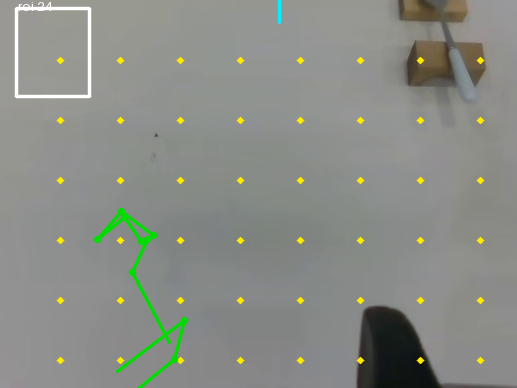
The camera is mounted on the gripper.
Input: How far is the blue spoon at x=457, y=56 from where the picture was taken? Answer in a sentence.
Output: It's 21.8 inches away.
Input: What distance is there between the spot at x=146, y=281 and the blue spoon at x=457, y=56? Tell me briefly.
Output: Roughly 13.1 inches in a straight line.
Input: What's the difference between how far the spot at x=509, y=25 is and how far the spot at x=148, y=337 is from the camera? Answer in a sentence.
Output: Depth difference is 6.0 inches.
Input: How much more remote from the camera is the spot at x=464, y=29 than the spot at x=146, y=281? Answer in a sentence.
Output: The spot at x=464, y=29 is 5.0 inches farther back.
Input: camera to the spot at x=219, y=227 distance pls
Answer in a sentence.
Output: I'd estimate 20.3 inches.
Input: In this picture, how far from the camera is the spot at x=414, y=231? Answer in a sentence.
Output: The depth is 20.4 inches.
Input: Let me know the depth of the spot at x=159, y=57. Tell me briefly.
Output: Estimated at 23.5 inches.
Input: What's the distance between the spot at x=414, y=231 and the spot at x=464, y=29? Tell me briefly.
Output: 9.0 inches
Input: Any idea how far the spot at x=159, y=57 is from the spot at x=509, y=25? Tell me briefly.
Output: 13.6 inches
